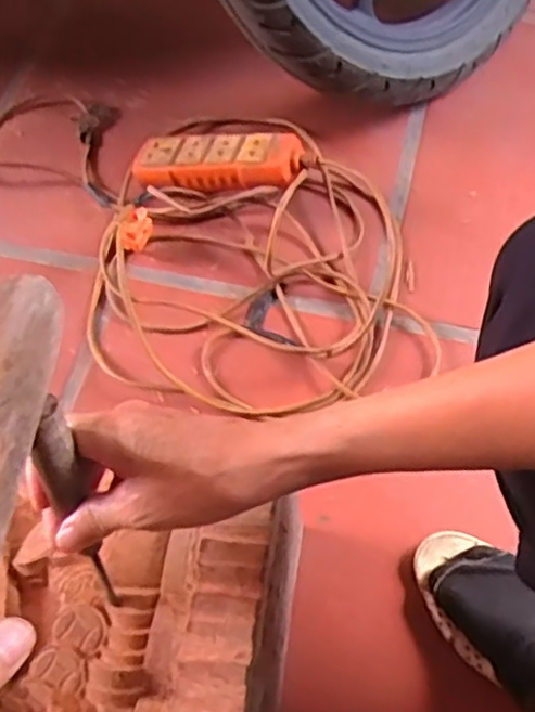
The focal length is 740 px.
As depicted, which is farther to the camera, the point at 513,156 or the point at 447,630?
the point at 513,156

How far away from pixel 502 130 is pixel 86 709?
30.81 inches

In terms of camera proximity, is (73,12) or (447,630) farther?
(73,12)

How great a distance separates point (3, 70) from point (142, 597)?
2.533ft

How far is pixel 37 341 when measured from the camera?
323mm

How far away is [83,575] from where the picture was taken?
46.7cm

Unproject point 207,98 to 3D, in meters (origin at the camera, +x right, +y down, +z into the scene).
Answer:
(-0.073, -0.320, 0.931)

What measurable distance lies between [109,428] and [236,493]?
0.228 ft

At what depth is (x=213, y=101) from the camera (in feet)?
3.048

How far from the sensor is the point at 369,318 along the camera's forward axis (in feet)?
2.517

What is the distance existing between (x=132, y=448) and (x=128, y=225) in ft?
1.564

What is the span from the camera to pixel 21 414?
31.2 centimetres

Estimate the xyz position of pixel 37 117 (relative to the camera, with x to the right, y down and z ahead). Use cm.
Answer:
(-28.2, -29.3, 93.2)

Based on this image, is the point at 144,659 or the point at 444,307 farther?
the point at 444,307

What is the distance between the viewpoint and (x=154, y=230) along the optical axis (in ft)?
2.741

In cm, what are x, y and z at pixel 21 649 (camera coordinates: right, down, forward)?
(-8.7, 10.4, 26.1)

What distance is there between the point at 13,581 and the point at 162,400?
27.6 cm

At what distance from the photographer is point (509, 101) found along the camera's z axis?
36.61 inches

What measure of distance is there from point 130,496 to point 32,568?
0.159 m

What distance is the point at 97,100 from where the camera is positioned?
0.955 meters

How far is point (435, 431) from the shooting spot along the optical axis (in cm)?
32.9

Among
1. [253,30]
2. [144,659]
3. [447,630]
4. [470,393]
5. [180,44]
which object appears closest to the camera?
[470,393]

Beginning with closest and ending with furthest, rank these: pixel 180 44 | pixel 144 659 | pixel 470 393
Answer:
1. pixel 470 393
2. pixel 144 659
3. pixel 180 44
